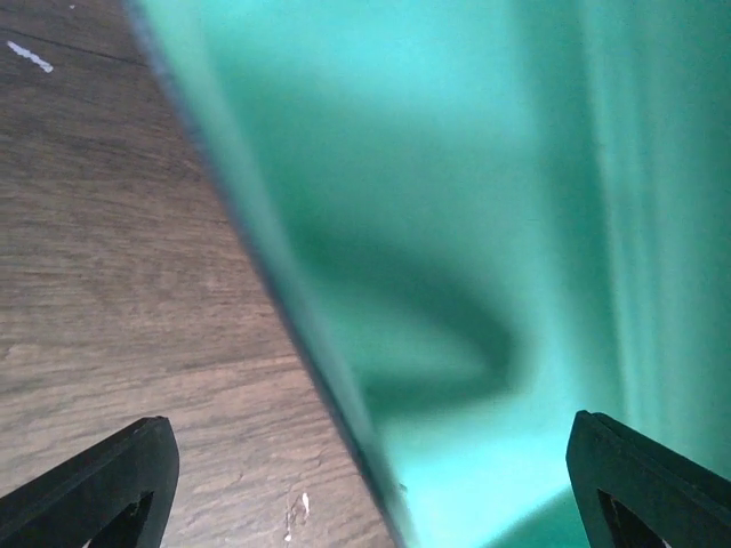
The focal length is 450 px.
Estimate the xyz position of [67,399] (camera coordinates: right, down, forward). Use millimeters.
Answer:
(-117, 47, 171)

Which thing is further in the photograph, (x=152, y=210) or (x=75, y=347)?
(x=152, y=210)

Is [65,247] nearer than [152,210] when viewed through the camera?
Yes

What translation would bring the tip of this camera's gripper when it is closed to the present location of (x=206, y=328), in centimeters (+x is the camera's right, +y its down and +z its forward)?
(-7.7, -1.1, 11.2)

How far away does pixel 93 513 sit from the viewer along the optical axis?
0.07 metres

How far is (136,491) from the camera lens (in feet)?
0.26

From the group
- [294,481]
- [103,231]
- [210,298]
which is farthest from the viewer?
[294,481]

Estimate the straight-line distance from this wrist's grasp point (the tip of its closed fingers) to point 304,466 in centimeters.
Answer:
15.8

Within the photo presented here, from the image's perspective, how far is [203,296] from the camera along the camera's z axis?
0.681ft

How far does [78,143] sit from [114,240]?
4.1 centimetres

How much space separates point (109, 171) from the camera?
7.31 inches

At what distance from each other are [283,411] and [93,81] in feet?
0.57

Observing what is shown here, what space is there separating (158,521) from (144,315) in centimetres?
12.2

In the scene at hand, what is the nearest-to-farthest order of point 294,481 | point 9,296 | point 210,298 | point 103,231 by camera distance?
point 9,296 < point 103,231 < point 210,298 < point 294,481

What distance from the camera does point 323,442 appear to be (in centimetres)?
24.3

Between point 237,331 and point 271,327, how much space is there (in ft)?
0.06

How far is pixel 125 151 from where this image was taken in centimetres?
19.0

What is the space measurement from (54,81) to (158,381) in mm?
129

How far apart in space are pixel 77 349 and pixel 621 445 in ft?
0.61

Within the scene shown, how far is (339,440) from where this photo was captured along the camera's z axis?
0.821 feet

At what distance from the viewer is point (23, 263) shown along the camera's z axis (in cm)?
16.5

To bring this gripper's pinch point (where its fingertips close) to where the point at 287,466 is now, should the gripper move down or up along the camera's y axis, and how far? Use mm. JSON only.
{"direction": "down", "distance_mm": 62}

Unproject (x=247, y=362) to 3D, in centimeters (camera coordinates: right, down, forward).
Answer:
(-6.0, 4.1, 21.9)

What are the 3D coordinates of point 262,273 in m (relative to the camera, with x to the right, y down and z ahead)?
(-0.055, -0.002, 0.227)

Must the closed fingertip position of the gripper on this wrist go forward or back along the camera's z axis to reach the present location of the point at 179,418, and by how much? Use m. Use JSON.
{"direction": "forward", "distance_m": 0.102}

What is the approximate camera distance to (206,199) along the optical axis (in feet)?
0.69
